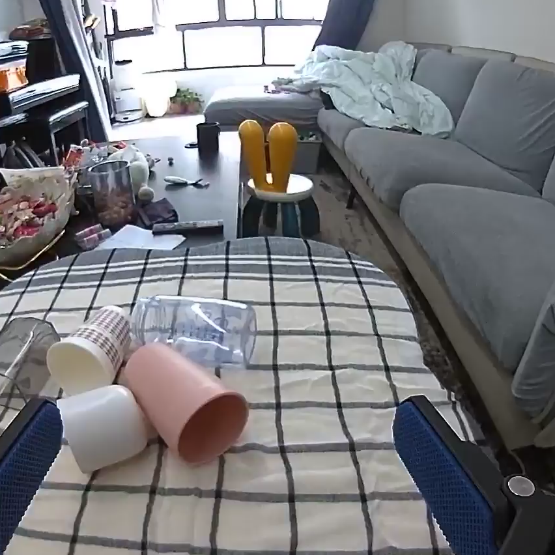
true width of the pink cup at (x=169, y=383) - 0.06 m
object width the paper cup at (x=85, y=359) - 0.06 m
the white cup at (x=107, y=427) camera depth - 0.29 m
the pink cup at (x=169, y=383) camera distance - 0.32 m
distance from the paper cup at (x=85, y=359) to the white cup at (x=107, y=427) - 0.08 m
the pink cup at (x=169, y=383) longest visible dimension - 0.12 m
